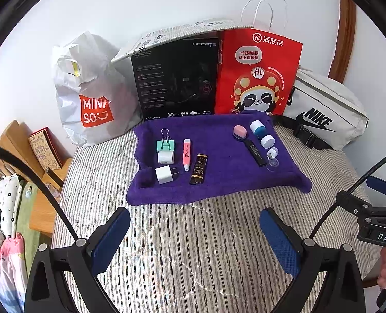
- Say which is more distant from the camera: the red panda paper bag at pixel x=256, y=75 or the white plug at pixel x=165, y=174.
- the red panda paper bag
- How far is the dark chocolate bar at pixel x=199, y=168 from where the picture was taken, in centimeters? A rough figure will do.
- approx. 32 cm
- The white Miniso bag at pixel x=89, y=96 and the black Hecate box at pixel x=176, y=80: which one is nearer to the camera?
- the white Miniso bag
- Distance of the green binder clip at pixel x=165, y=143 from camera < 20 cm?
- no
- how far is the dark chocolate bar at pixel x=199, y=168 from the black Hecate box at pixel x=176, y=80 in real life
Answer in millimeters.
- approx. 226 mm
